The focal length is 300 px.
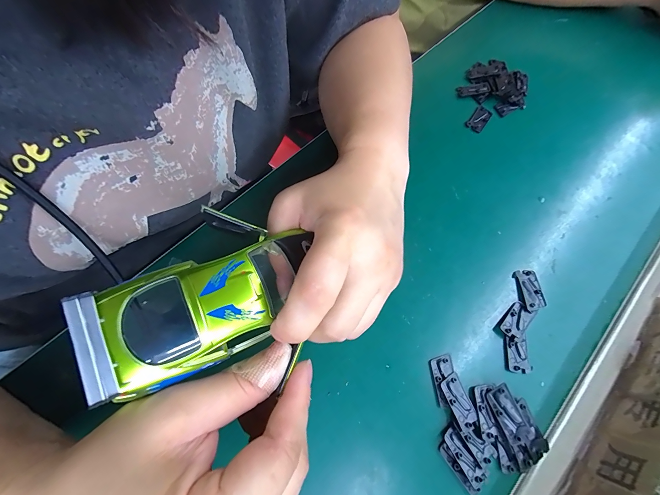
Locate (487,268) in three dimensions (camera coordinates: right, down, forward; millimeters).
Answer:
(135, 18, 252)

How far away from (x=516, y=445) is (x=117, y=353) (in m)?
0.24

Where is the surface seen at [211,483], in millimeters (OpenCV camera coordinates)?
(-42, 83, 104)

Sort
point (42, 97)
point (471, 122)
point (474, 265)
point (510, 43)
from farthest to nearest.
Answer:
point (510, 43)
point (471, 122)
point (474, 265)
point (42, 97)

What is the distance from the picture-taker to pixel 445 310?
0.24 metres

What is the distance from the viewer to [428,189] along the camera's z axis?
0.29 metres

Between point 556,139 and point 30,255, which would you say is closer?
point 30,255

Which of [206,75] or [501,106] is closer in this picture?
[206,75]

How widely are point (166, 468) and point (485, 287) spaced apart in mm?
238

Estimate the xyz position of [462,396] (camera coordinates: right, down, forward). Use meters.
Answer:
(0.094, 0.105, 0.209)

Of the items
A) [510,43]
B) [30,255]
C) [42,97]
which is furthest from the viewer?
[510,43]

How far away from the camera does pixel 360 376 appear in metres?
0.22

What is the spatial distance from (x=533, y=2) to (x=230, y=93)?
1.429ft

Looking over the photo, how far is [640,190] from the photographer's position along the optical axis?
0.28 metres

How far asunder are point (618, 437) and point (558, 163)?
237 mm

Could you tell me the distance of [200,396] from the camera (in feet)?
0.41

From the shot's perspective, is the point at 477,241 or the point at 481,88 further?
the point at 481,88

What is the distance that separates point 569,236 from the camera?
10.32 inches

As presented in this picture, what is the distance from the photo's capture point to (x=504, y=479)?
0.632 feet

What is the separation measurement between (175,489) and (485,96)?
400 mm

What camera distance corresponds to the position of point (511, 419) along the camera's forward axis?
199mm

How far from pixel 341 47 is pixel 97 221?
23.5 cm

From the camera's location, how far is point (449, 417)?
8.09 inches
